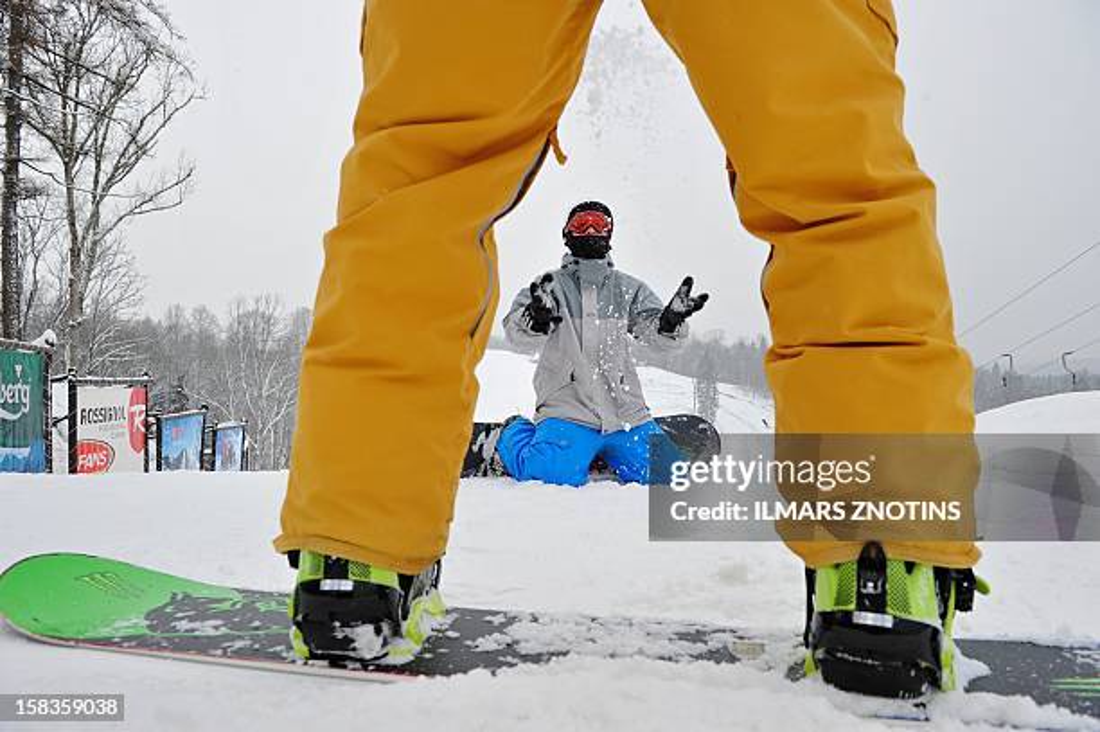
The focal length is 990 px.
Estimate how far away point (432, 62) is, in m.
1.825
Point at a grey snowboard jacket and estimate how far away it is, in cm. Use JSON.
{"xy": [592, 344], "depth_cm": 447.4}
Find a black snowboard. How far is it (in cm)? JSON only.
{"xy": [673, 425], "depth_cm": 464.6}
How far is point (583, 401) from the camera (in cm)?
435.4
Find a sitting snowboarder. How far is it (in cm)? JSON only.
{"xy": [590, 360], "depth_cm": 440.0}
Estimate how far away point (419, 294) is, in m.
1.806
